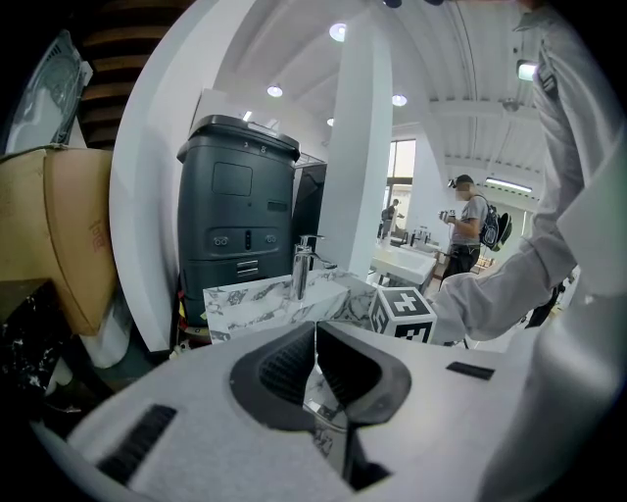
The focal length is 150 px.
When the spot at pixel <313, 147> and the black cabinet @ <235, 230> are compared by camera distance, the farther is the spot at pixel <313, 147>.
In this photo, of the spot at pixel <393, 269> and the spot at pixel <368, 184>, the one closer to the camera is the spot at pixel <368, 184>.
The 3D distance between the spot at pixel <393, 269> and the black cabinet @ <235, 230> comes to 775 mm.
Relative to the camera, the spot at pixel <417, 216> sits at a depth of 4111 mm.
Seen from the camera, the spot at pixel <275, 131> lies at a depth of 500 mm.
Between the spot at pixel <304, 185> and the spot at pixel <212, 166>, the one that comes first in depth is the spot at pixel <212, 166>.
The real-world distance between the spot at pixel <417, 216> and the spot at pixel <275, 131> is approximately 5057 mm.
The actual distance between the spot at pixel <313, 147> and the spot at pixel <368, 184> is close to 6244 mm.
